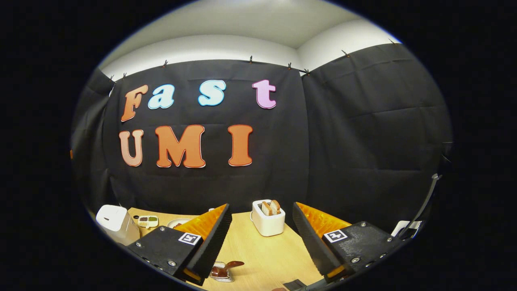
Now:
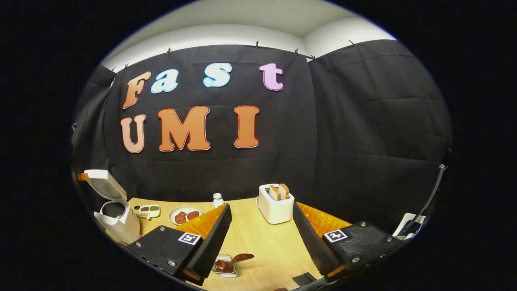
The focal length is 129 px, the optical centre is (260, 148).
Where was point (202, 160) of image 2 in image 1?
[198, 176]
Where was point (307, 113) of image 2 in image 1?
[299, 130]
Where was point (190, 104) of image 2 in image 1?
[185, 122]
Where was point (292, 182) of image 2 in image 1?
[284, 198]
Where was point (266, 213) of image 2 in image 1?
[259, 226]
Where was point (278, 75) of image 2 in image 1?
[271, 92]
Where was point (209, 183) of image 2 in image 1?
[204, 199]
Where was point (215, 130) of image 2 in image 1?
[209, 148]
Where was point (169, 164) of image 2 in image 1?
[167, 179]
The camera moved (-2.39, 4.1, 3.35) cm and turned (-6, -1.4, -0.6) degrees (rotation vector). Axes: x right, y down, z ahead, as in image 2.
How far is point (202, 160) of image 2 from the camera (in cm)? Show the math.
Same point in image 1: (198, 176)
Lens distortion: too large to triangulate
Depth by eye ~ 76.1 cm
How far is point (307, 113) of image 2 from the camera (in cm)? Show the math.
Same point in image 1: (299, 130)
Lens distortion: too large to triangulate
Depth by eye ~ 85.9 cm
